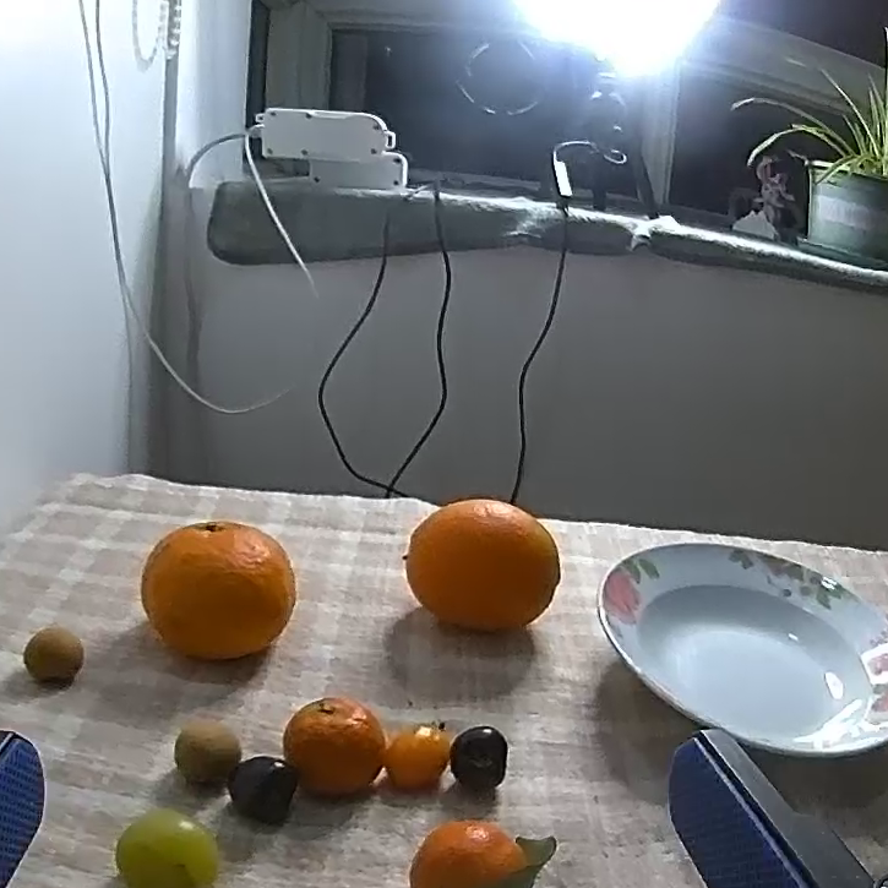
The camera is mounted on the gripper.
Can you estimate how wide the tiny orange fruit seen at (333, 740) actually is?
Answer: 3.8cm
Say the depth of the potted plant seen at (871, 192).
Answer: 64.7cm
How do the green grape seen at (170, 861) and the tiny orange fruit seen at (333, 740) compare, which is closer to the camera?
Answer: the green grape
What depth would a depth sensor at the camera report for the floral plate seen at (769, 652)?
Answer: 35.9cm
